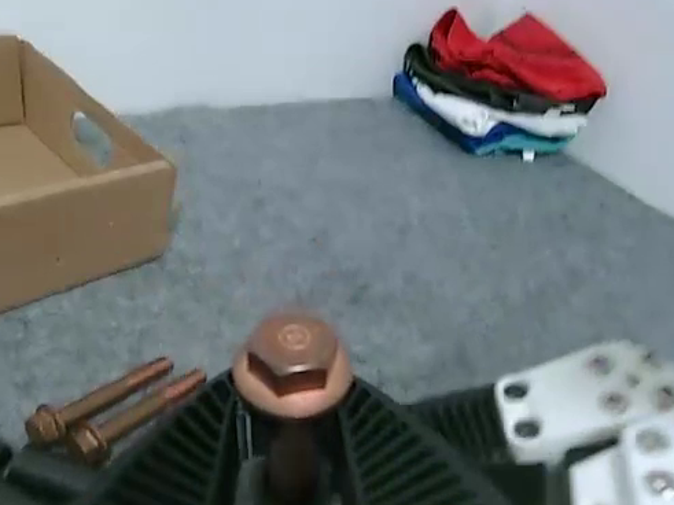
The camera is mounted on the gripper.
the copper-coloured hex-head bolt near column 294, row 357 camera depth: 4.3 in
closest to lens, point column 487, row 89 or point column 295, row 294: point column 295, row 294
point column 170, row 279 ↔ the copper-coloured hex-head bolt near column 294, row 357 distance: 11.1 in
